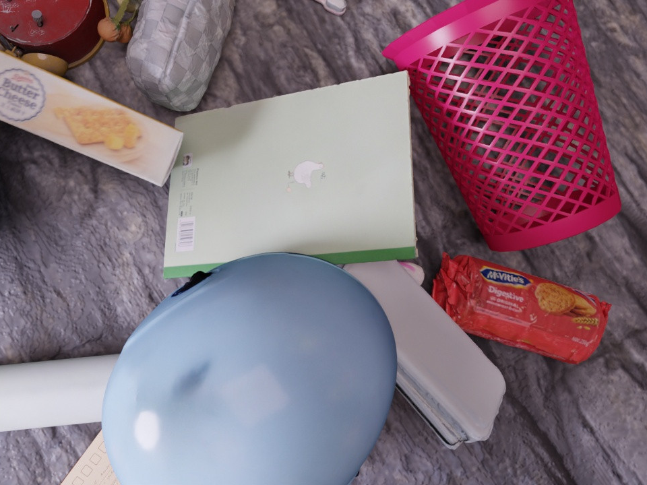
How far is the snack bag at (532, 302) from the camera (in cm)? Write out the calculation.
Endpoints: (433, 282), (603, 335)
Actual span ~ 18.2 cm
Apparent span = sqrt((603 - 433)**2 + (335 - 282)**2) = 178 px
Focal length ~ 620 px
Depth = focal length * actual span / apparent span = 620 * 18.2 / 178 = 63.4 cm
